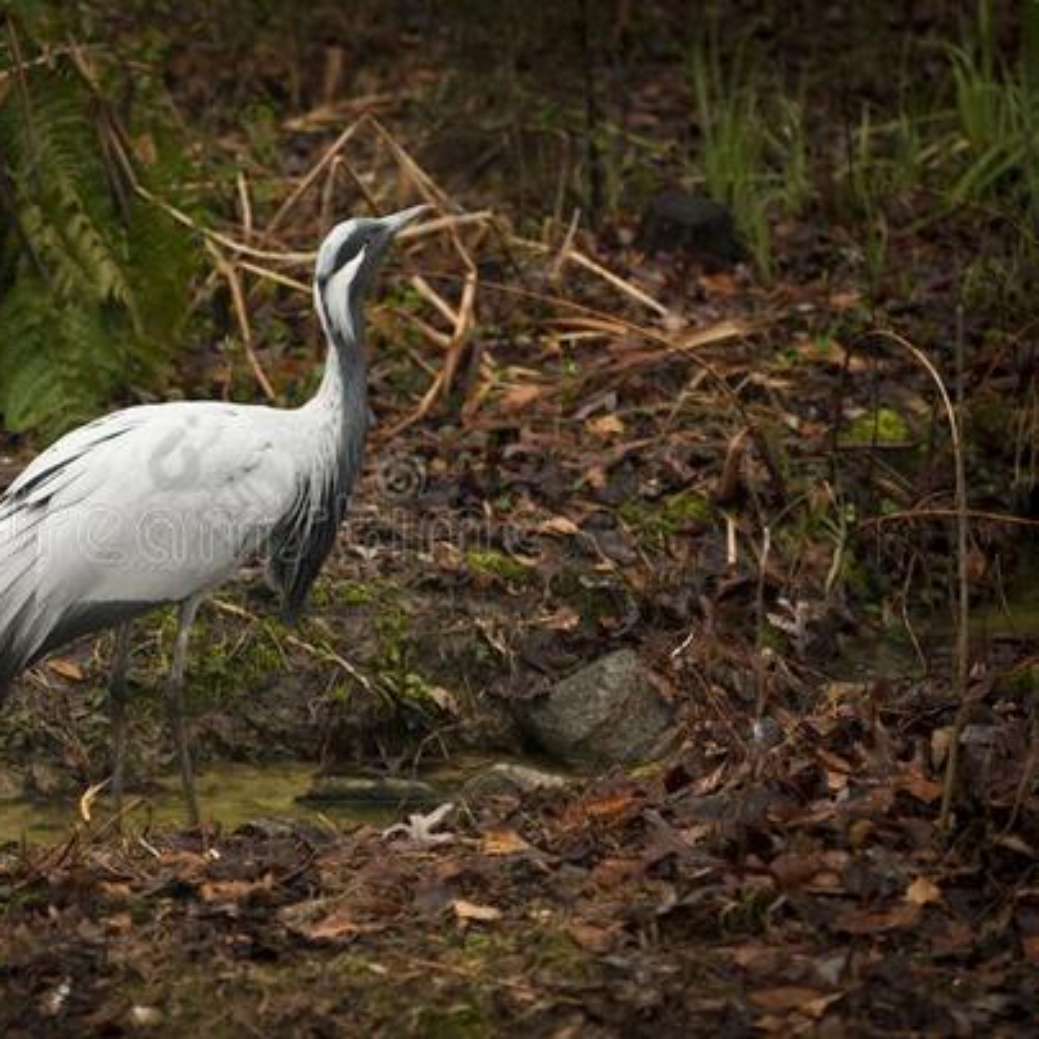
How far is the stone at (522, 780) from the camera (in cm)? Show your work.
Opposite edges: (464, 782), (568, 780)
Physical size ≈ 29.8 cm
Size in pixels = sqrt((568 - 464)^2 + (782 - 780)^2) = 104 px
Focal length ≈ 4300 px
Distance from the camera = focal length * physical size / size in pixels = 4300 * 29.8 / 104 = 1232.1 cm
